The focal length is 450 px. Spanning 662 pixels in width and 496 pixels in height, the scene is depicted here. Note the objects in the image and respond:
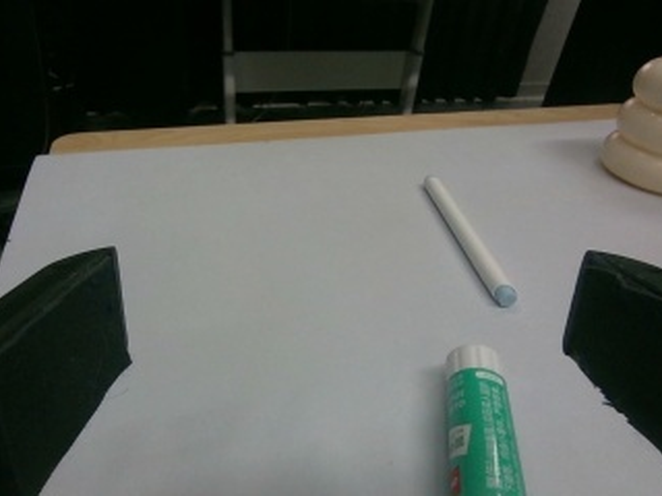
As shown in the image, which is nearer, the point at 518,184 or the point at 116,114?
the point at 518,184

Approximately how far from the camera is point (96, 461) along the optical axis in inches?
6.56

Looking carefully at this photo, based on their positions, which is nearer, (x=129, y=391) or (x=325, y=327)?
(x=129, y=391)

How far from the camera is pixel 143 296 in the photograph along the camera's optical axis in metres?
0.241

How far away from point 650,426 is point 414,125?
0.515 m

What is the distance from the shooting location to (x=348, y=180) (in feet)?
1.236

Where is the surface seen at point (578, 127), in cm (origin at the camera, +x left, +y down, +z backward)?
(-29.2, -14.4, -54.9)

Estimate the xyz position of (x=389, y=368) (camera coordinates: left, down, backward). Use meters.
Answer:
(-0.028, 0.059, -0.221)

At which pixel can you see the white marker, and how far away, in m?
(468, 238), 0.305 m

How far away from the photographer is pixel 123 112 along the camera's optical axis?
5.744 feet

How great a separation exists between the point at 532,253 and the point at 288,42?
166.9cm

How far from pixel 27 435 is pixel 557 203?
1.314 ft

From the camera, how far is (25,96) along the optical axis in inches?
45.45

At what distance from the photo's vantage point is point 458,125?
56.9 centimetres

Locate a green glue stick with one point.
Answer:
(483, 424)

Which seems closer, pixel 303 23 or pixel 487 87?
pixel 303 23

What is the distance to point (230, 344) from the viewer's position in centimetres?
22.2

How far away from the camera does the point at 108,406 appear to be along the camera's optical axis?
7.30 inches

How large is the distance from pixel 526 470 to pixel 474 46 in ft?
8.098
